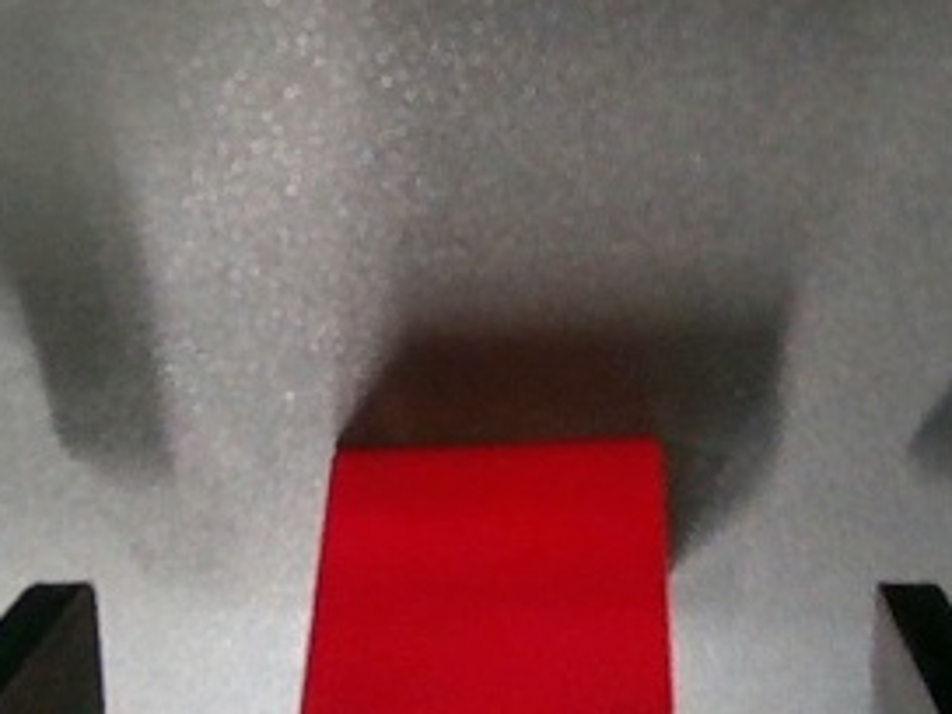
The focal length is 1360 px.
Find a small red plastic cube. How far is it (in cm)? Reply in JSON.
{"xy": [491, 663], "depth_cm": 12.6}
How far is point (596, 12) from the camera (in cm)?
9.8
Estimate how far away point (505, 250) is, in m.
0.118
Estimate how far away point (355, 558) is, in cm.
13.5
